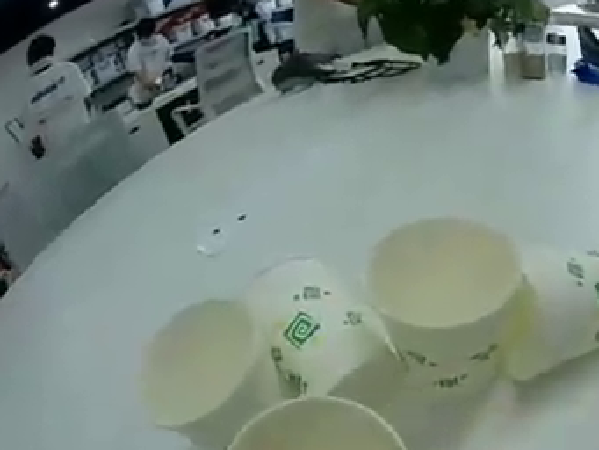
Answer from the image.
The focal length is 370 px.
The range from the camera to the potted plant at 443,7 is 56 cm.
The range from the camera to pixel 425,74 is 78 cm.
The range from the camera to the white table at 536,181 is 32 cm.
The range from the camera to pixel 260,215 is 44 cm.
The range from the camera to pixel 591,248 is 23 cm.
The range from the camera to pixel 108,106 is 411 cm.
